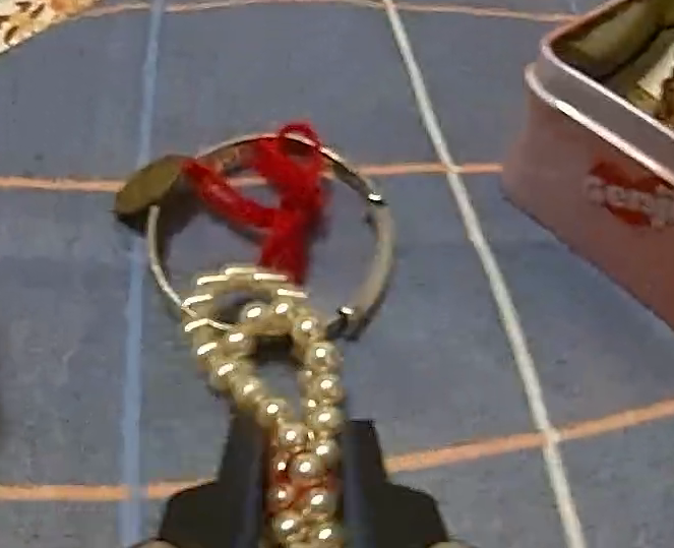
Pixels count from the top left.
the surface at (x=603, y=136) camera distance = 14.1 centimetres
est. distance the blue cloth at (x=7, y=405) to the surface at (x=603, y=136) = 15.3 centimetres
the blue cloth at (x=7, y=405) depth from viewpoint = 12.2 centimetres
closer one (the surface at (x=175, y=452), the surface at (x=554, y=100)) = the surface at (x=175, y=452)
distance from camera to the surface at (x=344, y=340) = 14.3 centimetres
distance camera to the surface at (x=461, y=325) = 14.8 centimetres
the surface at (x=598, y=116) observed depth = 14.2 centimetres
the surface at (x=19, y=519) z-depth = 10.8 centimetres
